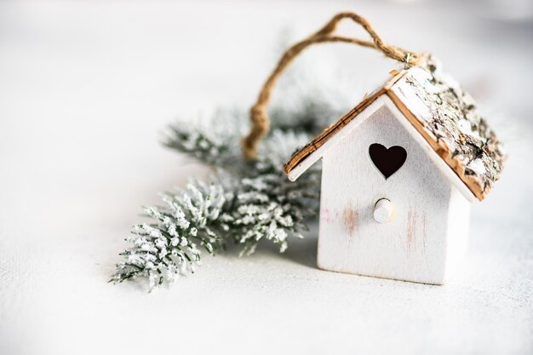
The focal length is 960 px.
How wide is the frosted pine branch, for grasping purposes? (in centimetres) Number only.
6.4
what depth is the heart-shaped cutout at
(in centimetres) Number only.
34.3
Please estimate how far the frosted pine branch located at (226, 197) lies from the house roof located at (432, 124). (in centimetres) Number only.
8.9
